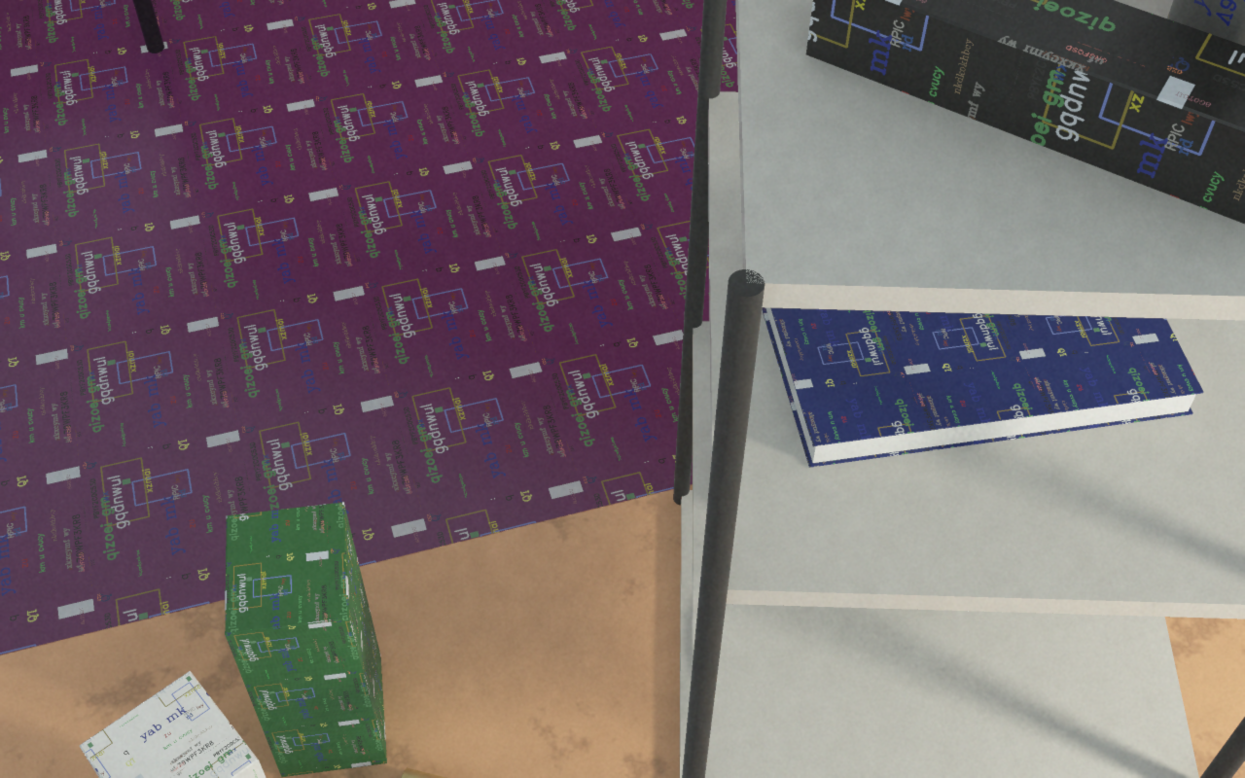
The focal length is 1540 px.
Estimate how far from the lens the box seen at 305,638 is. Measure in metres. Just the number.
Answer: 0.883
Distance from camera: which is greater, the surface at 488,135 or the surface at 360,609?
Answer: surface at 488,135
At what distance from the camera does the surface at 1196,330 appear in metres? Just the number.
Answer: 0.742
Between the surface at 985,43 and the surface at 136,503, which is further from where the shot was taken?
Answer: surface at 136,503
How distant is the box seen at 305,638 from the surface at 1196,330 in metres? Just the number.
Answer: 0.508
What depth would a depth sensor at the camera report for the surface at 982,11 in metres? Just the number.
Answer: 0.527
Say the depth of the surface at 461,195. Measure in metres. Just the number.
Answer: 2.300
